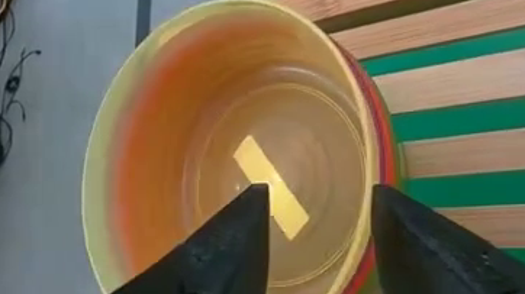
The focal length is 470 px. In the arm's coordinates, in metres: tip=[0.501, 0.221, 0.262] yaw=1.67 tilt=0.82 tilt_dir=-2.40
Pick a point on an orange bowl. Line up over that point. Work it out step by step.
Orange bowl: at (242, 105)
Going straight down, the gripper lands at: (425, 223)
Error right in the picture: about -0.058 m
Error up in the picture: about 0.046 m
Picture right, in the arm's axes = (cos(yaw), sin(yaw)) = (cos(1.67), sin(1.67)) = (-0.099, 0.995)
Picture up, in the arm's axes = (-sin(yaw), cos(yaw)) = (-0.995, -0.099)
Move = error right * picture right + error up * picture up = -0.058 * (-0.099, 0.995) + 0.046 * (-0.995, -0.099) = (-0.040, -0.062) m
Goal = tip + move = (0.501, 0.221) + (-0.040, -0.062) = (0.461, 0.159) m
Length of the move = sqrt((-0.040)^2 + (-0.062)^2) = 0.074 m
Lined up before moving (within 0.02 m)? 0.074 >= 0.02, so no
